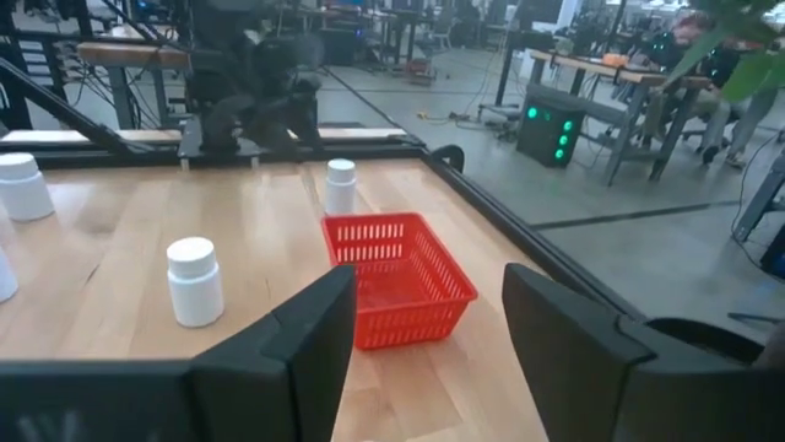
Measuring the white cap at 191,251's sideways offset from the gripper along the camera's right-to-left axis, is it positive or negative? positive
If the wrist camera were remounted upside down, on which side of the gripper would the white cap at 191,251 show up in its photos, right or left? right
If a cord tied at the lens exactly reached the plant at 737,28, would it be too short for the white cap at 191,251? yes
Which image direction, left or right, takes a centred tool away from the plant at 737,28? left
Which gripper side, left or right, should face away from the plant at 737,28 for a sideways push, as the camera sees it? left
